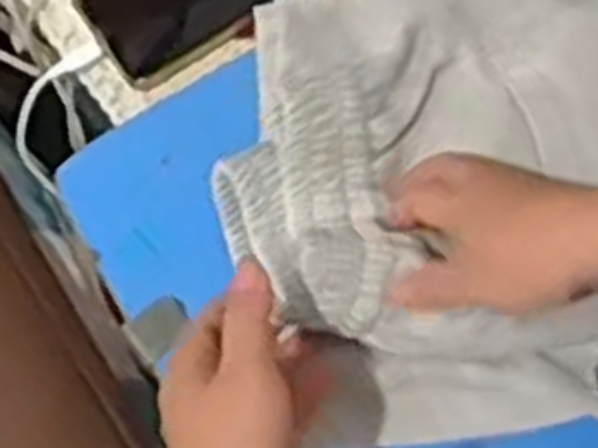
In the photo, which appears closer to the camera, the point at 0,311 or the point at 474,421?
the point at 474,421

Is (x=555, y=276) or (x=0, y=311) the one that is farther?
(x=0, y=311)

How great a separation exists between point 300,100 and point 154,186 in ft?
0.362

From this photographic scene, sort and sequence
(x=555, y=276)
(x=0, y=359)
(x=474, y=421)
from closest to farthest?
(x=555, y=276) < (x=474, y=421) < (x=0, y=359)

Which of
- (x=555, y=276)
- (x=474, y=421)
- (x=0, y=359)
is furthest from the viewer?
(x=0, y=359)

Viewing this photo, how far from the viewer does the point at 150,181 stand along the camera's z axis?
691 mm

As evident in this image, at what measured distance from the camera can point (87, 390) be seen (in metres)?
1.034

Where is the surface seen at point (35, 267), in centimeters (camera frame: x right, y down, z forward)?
(-21.3, 3.5, 106.2)

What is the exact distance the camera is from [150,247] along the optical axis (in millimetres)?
675

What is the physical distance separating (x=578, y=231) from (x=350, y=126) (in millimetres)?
159

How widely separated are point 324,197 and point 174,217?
3.73 inches

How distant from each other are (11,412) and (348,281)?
499mm

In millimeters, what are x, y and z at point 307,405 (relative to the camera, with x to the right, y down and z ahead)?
(5, 86, 613)

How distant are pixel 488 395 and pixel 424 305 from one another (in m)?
0.059

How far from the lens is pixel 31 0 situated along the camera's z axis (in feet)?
2.500

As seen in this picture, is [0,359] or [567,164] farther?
[0,359]

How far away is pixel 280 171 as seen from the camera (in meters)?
0.638

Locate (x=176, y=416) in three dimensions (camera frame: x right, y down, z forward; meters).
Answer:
(-0.048, 0.076, 0.517)

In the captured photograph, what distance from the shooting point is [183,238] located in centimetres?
67.6

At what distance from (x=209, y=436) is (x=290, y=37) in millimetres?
245

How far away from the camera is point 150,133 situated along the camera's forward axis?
704mm

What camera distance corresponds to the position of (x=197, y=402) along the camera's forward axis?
510 mm

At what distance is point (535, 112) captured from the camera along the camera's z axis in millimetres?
630
